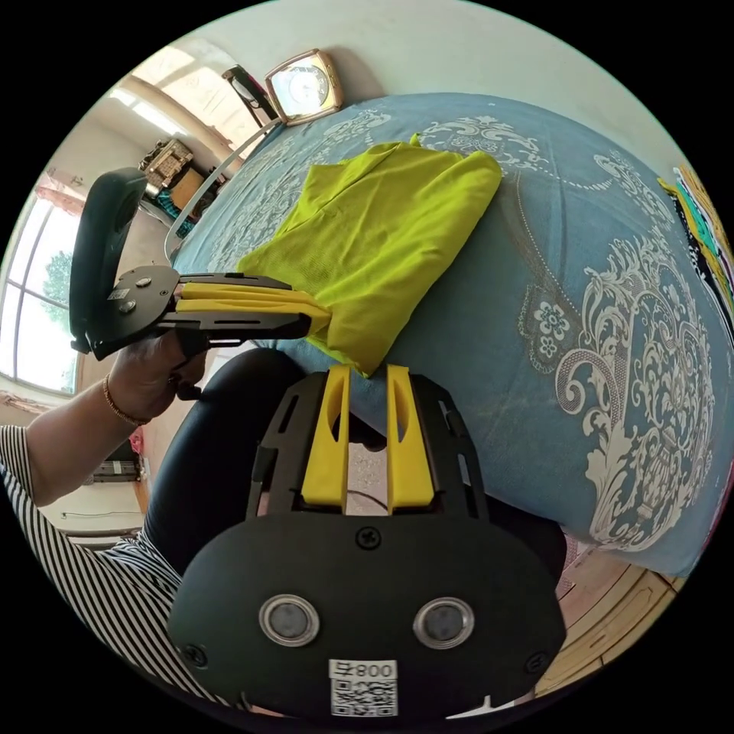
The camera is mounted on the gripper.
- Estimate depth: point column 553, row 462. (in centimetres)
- 18.0 centimeters.
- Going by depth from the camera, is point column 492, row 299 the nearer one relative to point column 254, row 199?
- Yep.
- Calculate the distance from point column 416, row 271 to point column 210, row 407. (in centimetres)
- 33.5 centimeters.
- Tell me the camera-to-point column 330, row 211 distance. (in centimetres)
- 31.8 centimeters.
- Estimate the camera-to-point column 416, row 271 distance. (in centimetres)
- 22.7 centimeters.
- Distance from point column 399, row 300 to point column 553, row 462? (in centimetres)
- 26.4 centimeters.
